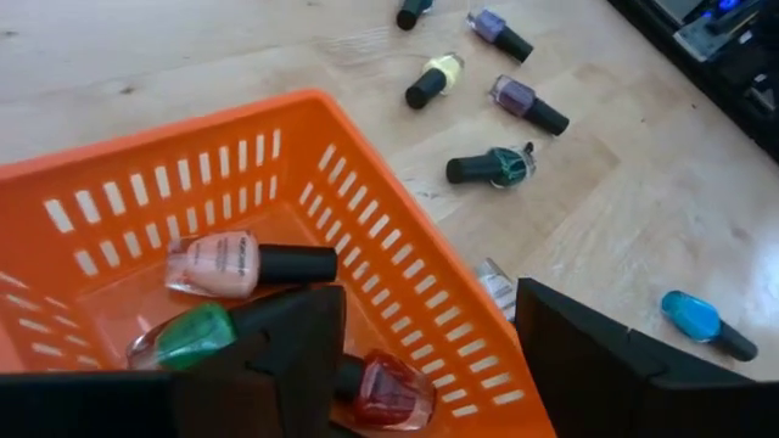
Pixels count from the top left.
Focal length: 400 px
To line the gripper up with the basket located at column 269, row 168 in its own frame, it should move 0.061 meters to the left and 0.021 meters up.
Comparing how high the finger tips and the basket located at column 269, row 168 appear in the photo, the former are lower.
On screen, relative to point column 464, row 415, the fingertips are higher.
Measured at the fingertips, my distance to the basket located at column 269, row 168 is 0.089 meters.
